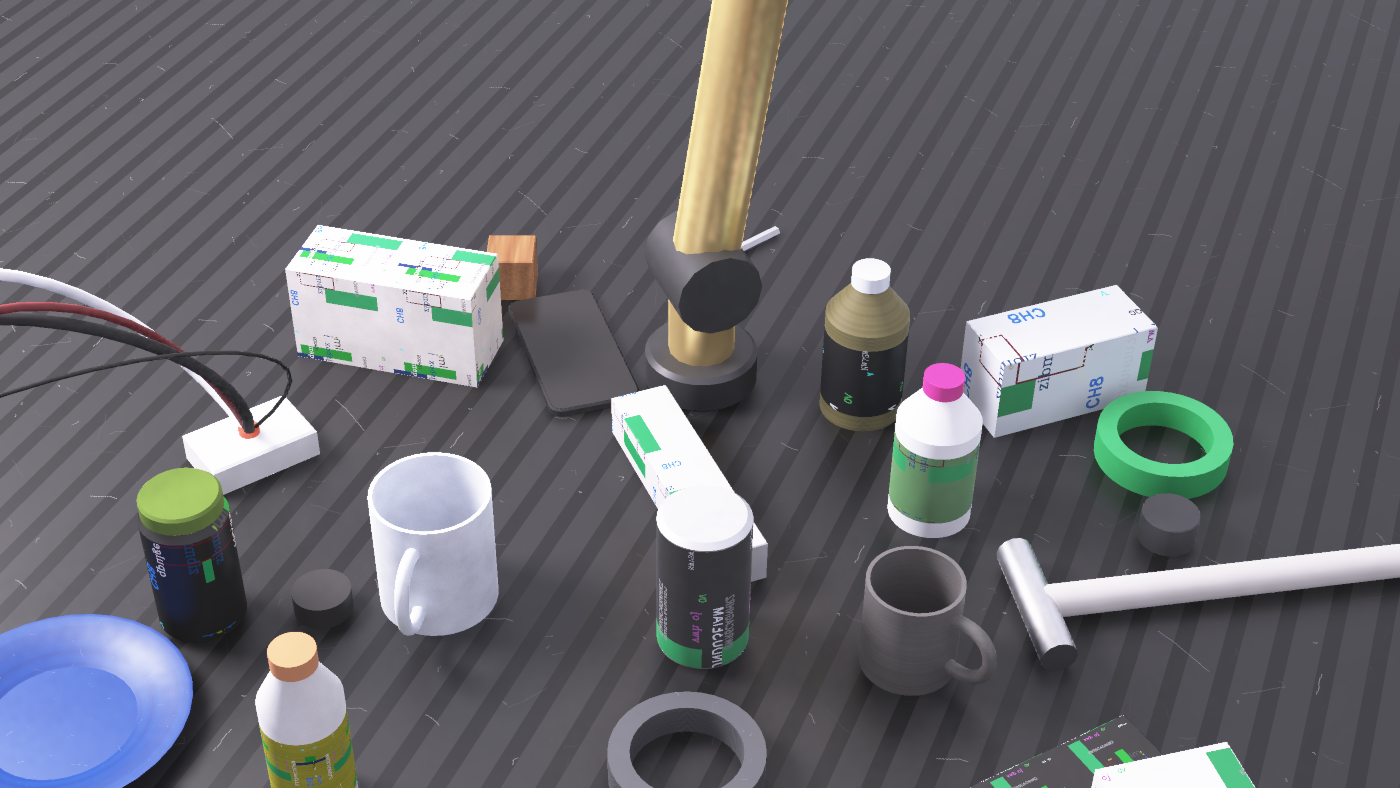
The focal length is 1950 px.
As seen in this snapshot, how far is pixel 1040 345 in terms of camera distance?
5.106ft

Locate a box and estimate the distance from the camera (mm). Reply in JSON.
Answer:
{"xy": [1056, 359], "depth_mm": 1554}

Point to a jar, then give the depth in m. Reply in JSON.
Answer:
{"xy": [191, 554], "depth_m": 1.336}

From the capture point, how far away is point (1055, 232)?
1815 millimetres

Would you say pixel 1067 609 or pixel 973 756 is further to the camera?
pixel 1067 609

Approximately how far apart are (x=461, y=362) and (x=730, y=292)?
238mm

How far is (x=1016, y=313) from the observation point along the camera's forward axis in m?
1.589

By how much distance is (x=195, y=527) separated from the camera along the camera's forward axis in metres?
1.326

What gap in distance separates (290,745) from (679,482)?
0.390 metres

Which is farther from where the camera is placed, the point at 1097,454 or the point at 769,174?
the point at 769,174

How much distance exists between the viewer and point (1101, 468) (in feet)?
5.101

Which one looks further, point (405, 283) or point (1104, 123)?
point (1104, 123)

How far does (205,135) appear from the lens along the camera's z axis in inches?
75.93

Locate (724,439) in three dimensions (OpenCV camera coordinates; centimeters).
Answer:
(2.0, 3.7, 157.7)

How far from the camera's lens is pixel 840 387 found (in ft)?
5.142

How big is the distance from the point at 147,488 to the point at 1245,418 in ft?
2.856

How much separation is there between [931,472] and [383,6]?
99.1cm

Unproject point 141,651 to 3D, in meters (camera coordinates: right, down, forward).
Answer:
(-0.392, 0.181, 1.370)

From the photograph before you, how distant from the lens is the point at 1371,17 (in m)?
2.152
